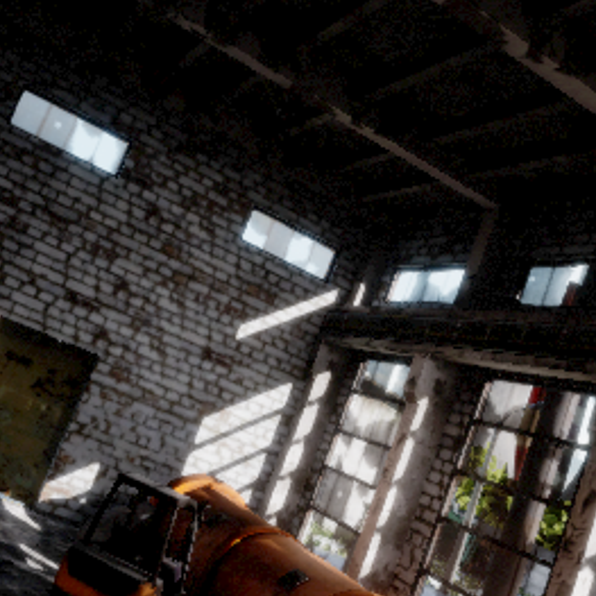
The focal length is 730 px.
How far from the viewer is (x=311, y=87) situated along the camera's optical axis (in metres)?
14.3

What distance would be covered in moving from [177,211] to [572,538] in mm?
11099

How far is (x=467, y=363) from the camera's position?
15.2 metres

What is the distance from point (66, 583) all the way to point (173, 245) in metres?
9.56

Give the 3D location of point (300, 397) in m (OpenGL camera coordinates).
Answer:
(-0.05, -2.65, -19.60)

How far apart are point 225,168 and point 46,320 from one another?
19.5ft

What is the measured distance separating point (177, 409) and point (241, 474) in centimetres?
250

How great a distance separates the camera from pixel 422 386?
15618 mm

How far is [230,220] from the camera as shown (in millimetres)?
18555

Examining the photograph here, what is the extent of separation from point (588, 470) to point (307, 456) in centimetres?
870

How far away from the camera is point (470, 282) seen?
53.5 ft

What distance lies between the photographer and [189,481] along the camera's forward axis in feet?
50.2

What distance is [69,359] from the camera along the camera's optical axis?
56.4 feet

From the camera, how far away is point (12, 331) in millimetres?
17296

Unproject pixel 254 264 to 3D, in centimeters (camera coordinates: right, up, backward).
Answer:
(-122, 90, -1891)

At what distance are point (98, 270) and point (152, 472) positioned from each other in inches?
203

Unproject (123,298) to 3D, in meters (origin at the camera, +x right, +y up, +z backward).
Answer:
(-4.31, 0.01, -17.24)

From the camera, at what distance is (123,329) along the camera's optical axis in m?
17.2
